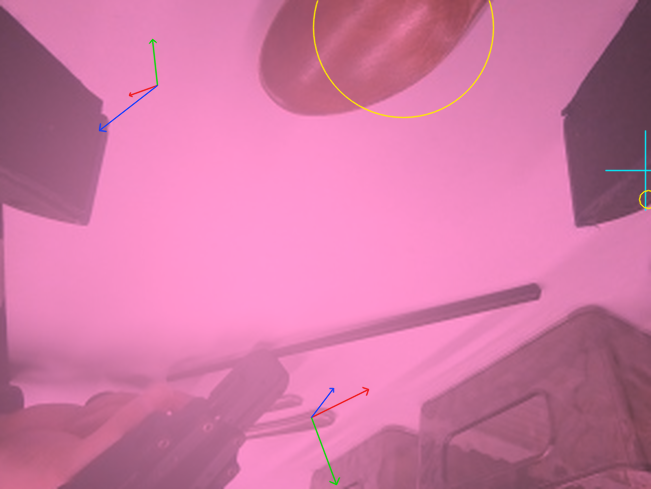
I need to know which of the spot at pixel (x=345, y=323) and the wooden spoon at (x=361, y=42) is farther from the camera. The spot at pixel (x=345, y=323)
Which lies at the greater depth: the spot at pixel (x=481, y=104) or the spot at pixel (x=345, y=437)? The spot at pixel (x=345, y=437)
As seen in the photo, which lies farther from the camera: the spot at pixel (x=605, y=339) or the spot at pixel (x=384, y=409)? The spot at pixel (x=384, y=409)
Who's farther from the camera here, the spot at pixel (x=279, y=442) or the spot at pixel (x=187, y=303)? The spot at pixel (x=279, y=442)
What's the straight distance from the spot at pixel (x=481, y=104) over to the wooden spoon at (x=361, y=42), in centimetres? About 5.1cm
